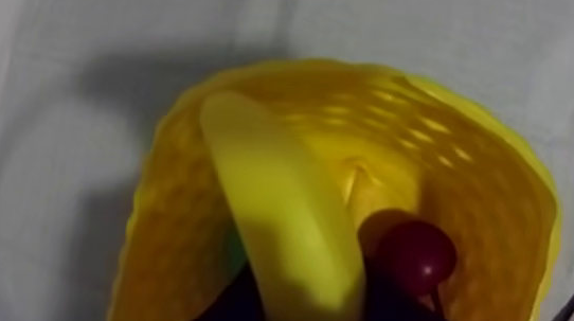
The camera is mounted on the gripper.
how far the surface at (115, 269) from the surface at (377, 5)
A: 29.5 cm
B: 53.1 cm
A
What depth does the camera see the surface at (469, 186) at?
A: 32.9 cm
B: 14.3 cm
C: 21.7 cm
C
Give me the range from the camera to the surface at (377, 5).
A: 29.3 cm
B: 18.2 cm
A
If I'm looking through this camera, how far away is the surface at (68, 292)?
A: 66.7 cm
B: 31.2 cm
B
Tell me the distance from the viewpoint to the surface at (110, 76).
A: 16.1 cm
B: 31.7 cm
B
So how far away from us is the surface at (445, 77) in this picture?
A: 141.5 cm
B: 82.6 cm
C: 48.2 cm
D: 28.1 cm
D
